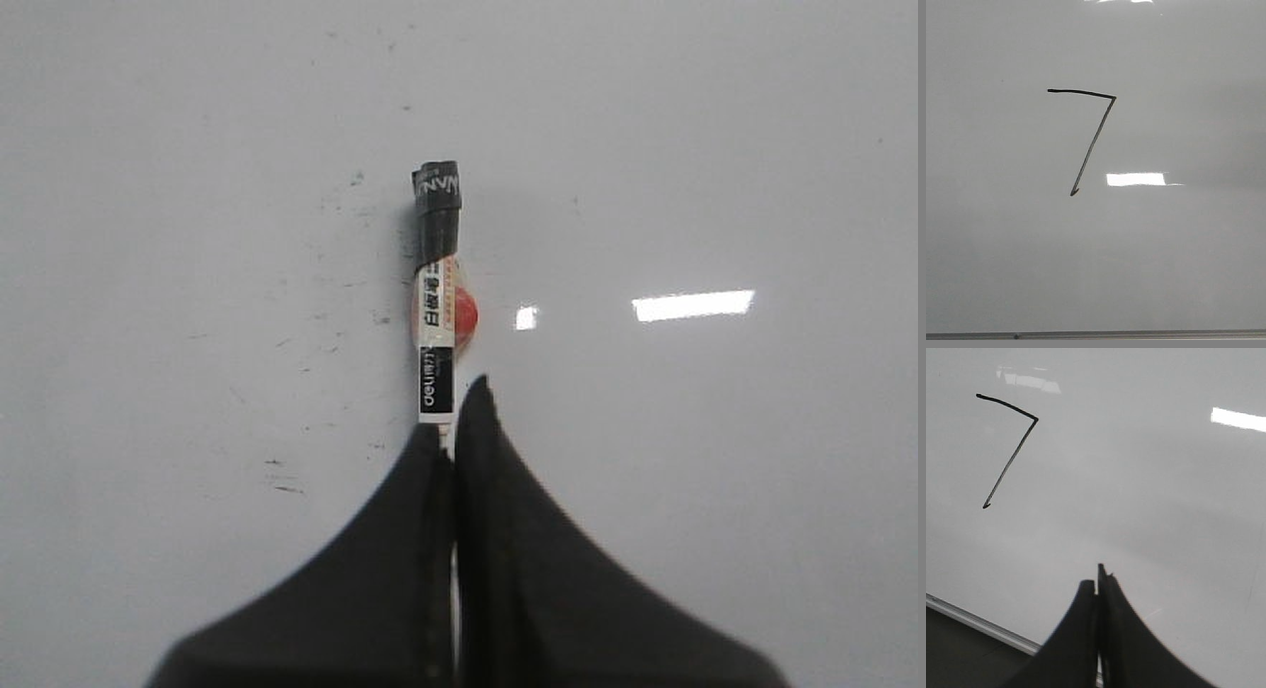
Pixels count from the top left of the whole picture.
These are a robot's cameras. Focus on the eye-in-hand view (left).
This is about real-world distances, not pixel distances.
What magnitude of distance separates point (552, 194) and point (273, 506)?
19.3cm

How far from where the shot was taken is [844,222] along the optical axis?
1.067 ft

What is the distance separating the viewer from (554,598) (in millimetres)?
69

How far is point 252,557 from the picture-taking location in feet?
1.045

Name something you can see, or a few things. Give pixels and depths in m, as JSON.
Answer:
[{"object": "whiteboard", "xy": [746, 160], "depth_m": 0.330}, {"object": "marker", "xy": [437, 294], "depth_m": 0.306}]

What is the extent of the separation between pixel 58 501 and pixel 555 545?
0.315 meters

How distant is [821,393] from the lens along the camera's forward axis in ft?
1.041

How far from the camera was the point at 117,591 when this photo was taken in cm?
31.8

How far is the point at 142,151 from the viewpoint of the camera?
0.339 m

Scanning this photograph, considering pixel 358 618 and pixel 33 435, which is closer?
pixel 358 618

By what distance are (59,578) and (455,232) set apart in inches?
9.30

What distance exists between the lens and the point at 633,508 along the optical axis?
1.033ft

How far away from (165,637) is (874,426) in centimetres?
32.8

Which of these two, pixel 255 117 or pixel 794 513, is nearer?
pixel 794 513

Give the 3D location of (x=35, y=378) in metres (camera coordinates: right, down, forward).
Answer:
(-0.197, 0.031, 0.328)

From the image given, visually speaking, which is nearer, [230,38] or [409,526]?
[409,526]

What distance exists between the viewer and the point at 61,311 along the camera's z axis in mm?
331

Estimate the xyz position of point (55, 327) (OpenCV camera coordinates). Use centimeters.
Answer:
(-18.9, 0.7, 33.1)
